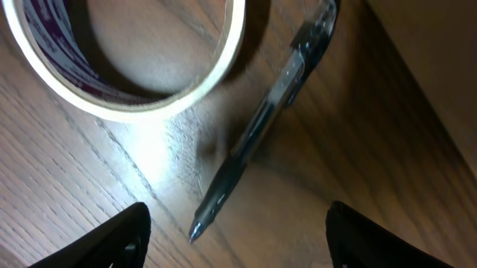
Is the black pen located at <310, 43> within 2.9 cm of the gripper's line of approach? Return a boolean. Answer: false
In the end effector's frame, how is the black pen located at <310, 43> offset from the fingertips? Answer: right by 3.1 cm, then up by 6.3 cm, then forward by 3.6 cm
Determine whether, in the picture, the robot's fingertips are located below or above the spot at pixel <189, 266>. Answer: above
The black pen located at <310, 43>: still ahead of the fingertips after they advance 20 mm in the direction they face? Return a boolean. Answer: true
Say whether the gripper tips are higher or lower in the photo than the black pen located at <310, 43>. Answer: lower
